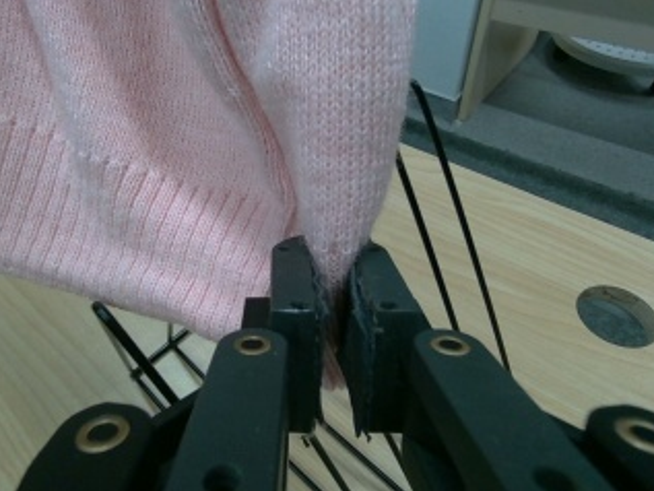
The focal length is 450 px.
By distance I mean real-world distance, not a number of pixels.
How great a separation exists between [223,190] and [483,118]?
1498mm

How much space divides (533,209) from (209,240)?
0.33 metres

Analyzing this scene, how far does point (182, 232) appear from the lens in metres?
0.14

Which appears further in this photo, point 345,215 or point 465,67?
point 465,67

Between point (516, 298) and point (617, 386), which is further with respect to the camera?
point (516, 298)

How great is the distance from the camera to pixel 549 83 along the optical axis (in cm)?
159.0

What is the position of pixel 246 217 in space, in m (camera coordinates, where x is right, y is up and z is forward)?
(-0.025, 0.008, 0.135)

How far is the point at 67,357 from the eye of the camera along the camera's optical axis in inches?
11.98

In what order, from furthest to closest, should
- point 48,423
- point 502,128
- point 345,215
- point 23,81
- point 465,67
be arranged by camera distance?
point 502,128
point 465,67
point 48,423
point 23,81
point 345,215

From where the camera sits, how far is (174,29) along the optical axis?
0.12 metres

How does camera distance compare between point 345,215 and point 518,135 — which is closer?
point 345,215

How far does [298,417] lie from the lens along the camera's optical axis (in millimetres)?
80

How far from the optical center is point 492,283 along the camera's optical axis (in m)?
0.34

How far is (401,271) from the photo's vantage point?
1.149ft

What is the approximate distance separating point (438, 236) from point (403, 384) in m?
0.30

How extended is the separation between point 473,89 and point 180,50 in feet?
4.73

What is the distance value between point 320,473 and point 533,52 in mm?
1865

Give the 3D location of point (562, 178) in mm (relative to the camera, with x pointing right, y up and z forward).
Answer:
(639, 183, 1280)

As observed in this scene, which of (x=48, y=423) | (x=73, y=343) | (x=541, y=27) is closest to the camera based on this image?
(x=48, y=423)

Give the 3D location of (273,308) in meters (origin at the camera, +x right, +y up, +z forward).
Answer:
(-0.009, -0.011, 0.078)

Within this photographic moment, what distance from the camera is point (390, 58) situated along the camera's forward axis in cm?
8.3

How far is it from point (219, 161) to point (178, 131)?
0.056 feet

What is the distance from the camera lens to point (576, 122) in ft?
4.72
